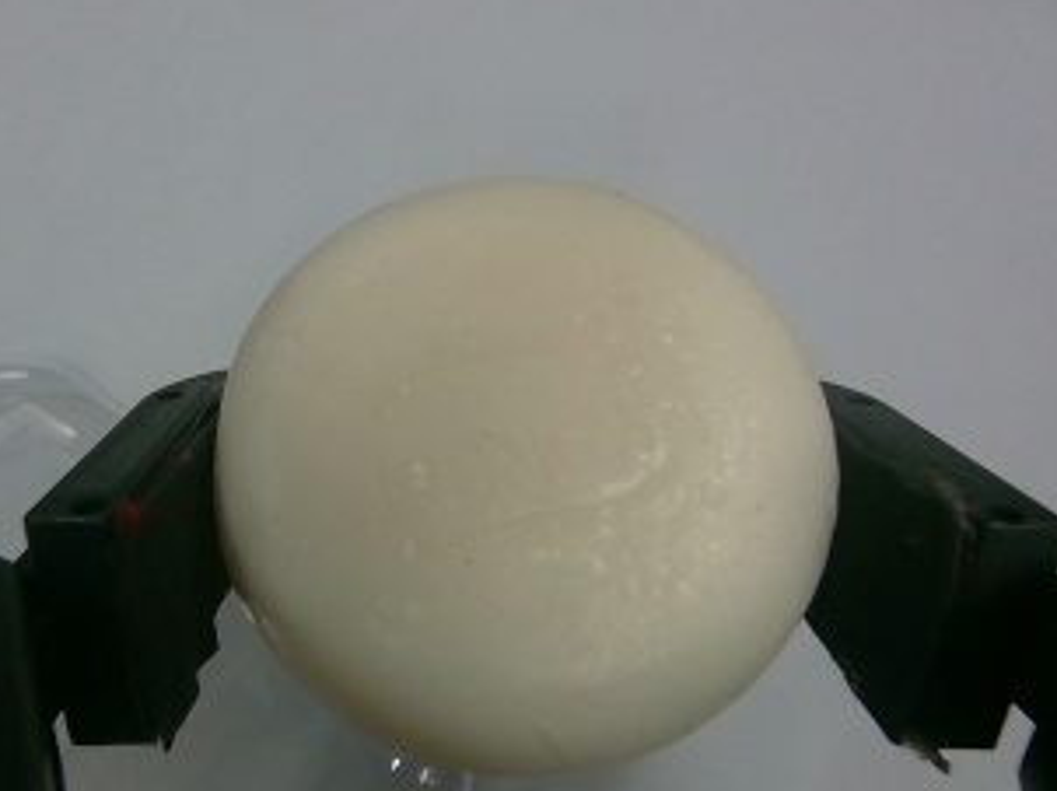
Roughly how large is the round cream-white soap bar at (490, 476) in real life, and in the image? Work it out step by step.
Physical size ≈ 6.2 cm
Endpoints: (218, 476), (834, 476)
Apparent size = 834 − 218 = 616 px
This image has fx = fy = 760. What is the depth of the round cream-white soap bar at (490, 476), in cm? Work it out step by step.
Depth = focal length × physical size ÷ apparent size = 760 × 6.2 ÷ 616 = 7.6 cm
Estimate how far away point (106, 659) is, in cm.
6.8
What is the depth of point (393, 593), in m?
0.07
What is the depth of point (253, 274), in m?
0.18
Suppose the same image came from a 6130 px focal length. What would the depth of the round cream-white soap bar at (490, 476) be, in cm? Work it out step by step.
Depth = focal length × physical size ÷ apparent size = 6130 × 6.2 ÷ 616 = 61.7 cm
